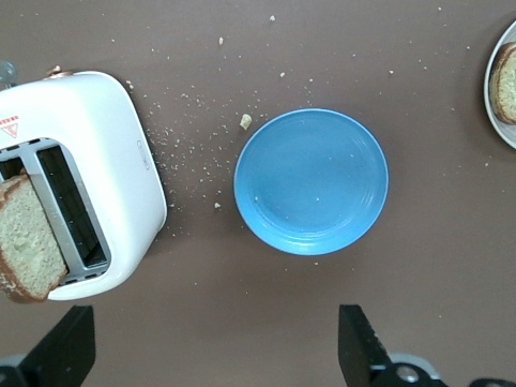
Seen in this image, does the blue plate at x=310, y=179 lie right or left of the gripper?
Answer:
right
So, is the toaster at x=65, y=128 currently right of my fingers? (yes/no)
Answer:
no
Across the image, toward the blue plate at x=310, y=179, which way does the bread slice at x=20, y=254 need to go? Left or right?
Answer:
right
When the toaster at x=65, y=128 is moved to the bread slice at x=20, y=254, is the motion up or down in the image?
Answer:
down
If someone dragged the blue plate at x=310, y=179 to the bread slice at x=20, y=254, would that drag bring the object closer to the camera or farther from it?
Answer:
closer
